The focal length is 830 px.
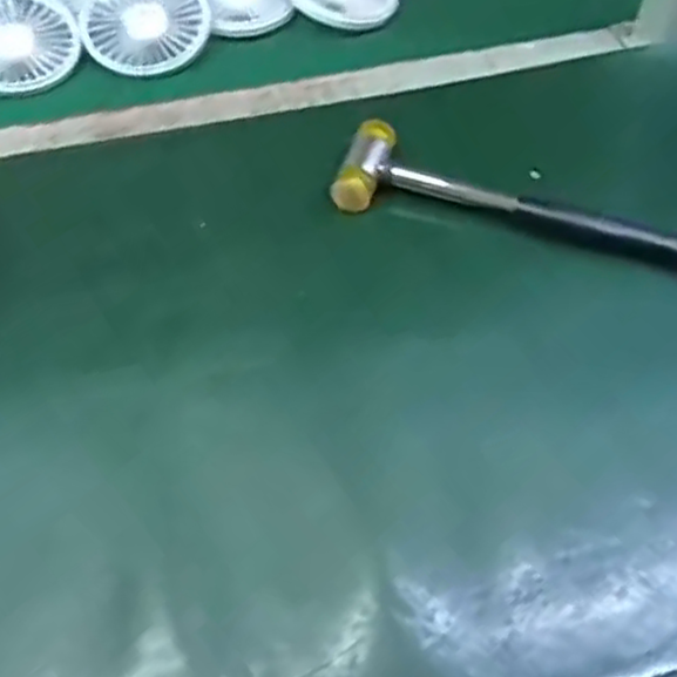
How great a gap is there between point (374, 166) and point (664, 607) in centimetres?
29.3

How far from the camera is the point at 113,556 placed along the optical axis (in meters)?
0.398

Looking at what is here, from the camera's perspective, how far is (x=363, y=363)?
0.489m

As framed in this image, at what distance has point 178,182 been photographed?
0.507m

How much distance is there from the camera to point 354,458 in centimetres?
45.5

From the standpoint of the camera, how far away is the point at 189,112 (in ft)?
1.835

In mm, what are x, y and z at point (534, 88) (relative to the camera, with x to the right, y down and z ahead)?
(150, -189, 627)

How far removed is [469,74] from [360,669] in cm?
40.9

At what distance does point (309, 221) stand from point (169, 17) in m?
0.200

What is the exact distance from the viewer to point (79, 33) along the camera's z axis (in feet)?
1.944

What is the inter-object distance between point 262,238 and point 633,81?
1.023 feet

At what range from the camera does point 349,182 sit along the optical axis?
49.8 centimetres

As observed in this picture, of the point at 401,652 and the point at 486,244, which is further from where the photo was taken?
the point at 486,244

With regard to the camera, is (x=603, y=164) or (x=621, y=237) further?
(x=603, y=164)

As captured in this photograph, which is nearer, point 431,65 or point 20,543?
point 20,543

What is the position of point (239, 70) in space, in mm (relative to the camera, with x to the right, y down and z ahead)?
(-89, -245, 779)

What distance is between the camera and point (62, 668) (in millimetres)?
370

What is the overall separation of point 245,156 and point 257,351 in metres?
0.129

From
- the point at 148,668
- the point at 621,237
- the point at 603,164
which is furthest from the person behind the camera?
the point at 603,164

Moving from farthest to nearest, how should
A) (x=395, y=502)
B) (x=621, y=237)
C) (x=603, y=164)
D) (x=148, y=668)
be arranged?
(x=603, y=164) → (x=621, y=237) → (x=395, y=502) → (x=148, y=668)

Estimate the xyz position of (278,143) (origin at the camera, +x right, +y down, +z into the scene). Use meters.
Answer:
(-0.036, -0.121, 0.526)

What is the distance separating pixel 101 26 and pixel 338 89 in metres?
0.173

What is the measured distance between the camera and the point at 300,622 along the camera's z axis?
38.6 cm
